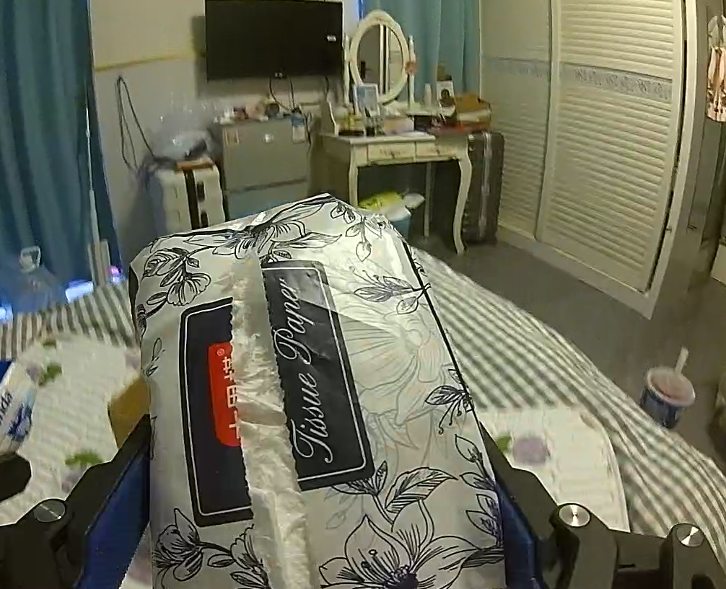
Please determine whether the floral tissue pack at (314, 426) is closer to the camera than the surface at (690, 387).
Yes

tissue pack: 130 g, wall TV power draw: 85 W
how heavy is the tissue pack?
130 g

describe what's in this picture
A gripper is holding a floral-patterned pack of tissues above a bed with a checkered cover, in a bedroom with a wall-mounted TV, a white dressing table and a louvered wardrobe.

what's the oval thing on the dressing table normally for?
It's a mirror, used for looking at yourself while getting ready.

